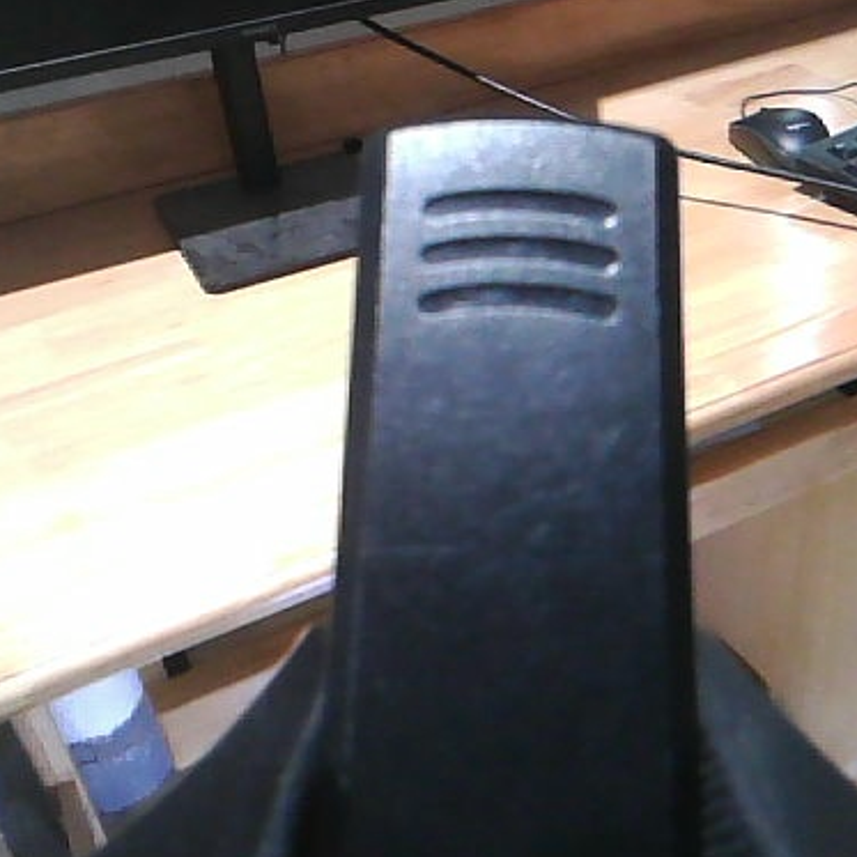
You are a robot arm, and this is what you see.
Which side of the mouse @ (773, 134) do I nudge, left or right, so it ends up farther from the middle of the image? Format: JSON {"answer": "left"}
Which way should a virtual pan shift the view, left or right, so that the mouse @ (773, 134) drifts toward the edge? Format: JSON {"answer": "left"}
